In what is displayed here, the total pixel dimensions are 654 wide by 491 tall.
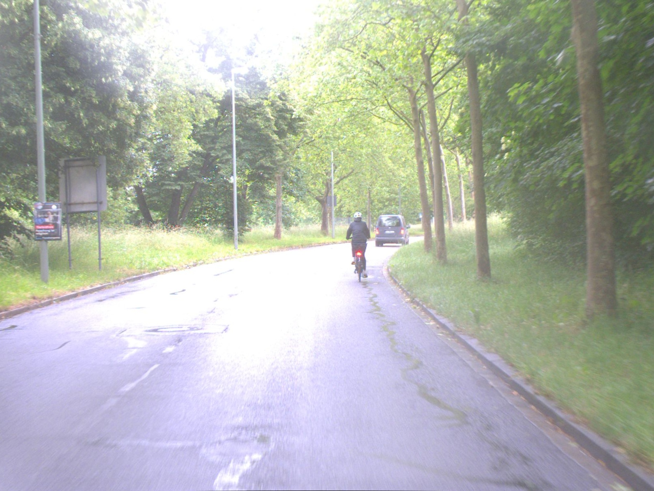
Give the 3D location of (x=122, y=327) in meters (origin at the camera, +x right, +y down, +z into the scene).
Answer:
(-3.05, 1.22, 20.88)

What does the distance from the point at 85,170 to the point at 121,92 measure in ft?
8.37

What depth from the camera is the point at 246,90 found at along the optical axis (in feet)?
246

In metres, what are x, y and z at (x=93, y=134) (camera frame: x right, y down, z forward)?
(-6.36, -3.00, 38.07)

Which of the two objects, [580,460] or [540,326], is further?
[540,326]

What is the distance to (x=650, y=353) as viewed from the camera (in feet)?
42.2

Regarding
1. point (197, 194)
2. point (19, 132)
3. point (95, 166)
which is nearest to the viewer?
point (19, 132)

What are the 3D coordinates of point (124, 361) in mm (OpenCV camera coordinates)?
(-2294, 1307, 15835)

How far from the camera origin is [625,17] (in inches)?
753

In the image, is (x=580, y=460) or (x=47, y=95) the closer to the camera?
(x=580, y=460)

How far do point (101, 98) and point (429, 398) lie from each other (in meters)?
25.8

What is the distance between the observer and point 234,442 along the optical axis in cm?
982

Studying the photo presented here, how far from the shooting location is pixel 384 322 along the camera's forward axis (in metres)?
21.7

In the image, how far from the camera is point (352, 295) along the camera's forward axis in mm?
29081

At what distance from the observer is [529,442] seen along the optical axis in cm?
990

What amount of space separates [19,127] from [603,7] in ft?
74.3

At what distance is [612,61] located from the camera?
16.1m

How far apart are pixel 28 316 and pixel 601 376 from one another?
14.8m

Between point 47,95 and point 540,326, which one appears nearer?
point 540,326

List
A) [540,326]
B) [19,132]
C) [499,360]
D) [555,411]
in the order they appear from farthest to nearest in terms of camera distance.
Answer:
[19,132] > [540,326] > [499,360] > [555,411]

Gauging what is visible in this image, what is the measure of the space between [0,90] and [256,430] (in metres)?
27.4

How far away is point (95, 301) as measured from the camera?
28748 millimetres

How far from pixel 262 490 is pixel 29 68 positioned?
1181 inches
